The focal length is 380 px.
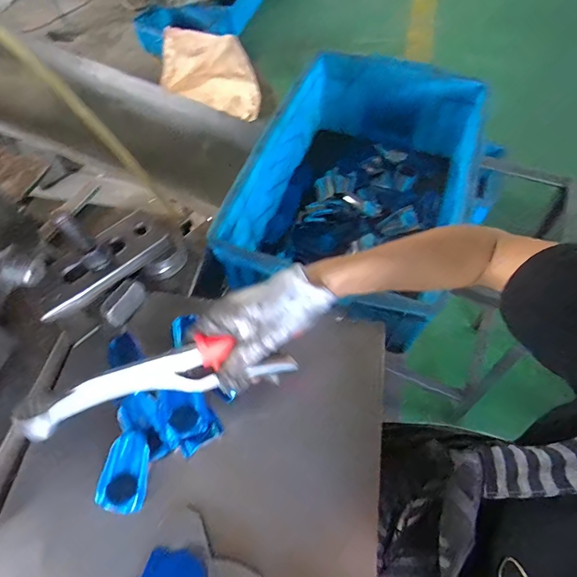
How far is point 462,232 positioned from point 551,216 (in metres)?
0.73

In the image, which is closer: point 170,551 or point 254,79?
point 170,551

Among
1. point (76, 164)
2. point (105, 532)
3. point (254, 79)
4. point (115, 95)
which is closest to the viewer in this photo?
point (105, 532)

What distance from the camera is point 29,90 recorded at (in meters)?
1.46

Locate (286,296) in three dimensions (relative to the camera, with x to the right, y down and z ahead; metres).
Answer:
(-0.001, 0.006, 0.289)

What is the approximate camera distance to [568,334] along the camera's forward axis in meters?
0.28

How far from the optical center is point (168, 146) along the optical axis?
5.044 feet

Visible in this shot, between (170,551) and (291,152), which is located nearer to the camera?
(170,551)

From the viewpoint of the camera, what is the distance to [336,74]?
28.91 inches

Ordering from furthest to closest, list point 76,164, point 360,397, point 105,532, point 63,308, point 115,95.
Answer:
point 76,164, point 115,95, point 360,397, point 63,308, point 105,532

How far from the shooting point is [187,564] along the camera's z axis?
328 millimetres

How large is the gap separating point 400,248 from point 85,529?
1.325 feet

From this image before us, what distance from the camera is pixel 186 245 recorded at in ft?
1.62

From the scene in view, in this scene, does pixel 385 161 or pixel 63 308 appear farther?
pixel 385 161

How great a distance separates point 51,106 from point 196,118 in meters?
0.55

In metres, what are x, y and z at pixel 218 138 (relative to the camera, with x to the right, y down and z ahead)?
(-0.291, -0.628, 1.585)

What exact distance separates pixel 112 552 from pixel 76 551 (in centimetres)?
3.3

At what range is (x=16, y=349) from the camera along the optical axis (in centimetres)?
39.5

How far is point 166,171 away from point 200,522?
149.8 cm

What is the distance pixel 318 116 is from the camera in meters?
0.81

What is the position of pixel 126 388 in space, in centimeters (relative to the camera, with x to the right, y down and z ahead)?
(-12.3, 7.6, 28.8)

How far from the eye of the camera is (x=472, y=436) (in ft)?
1.63

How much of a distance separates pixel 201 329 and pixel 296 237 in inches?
14.63
